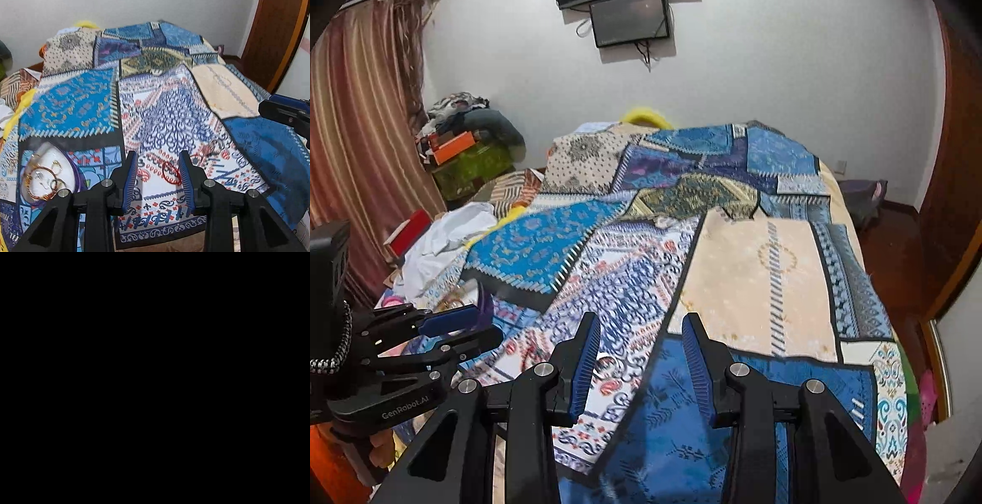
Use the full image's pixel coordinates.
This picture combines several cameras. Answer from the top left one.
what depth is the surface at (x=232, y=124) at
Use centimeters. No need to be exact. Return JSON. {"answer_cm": 21}
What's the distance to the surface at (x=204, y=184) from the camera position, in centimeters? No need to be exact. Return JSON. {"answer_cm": 8}
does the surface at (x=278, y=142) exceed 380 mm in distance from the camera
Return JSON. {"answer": false}
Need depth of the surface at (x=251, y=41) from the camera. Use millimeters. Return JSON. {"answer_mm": 1474}
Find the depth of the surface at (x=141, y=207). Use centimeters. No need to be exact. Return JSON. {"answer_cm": 13}
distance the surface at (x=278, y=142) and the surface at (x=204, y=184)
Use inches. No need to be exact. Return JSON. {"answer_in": 8}
